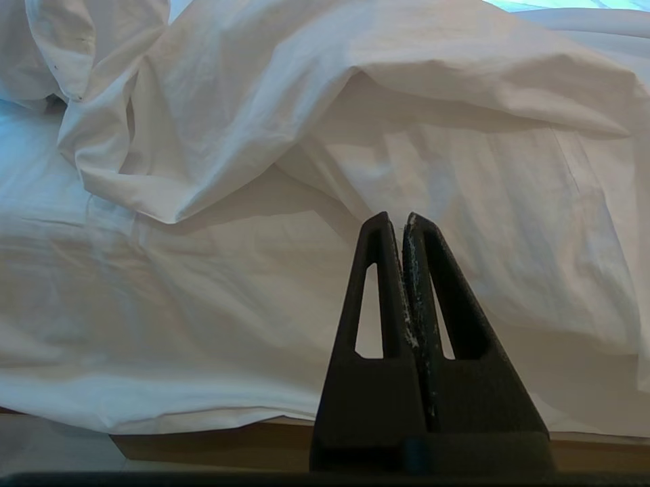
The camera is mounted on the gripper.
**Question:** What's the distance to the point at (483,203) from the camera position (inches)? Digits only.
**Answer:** 10.4

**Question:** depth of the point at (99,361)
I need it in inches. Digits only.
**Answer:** 20.4

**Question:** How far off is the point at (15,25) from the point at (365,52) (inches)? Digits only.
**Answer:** 12.0

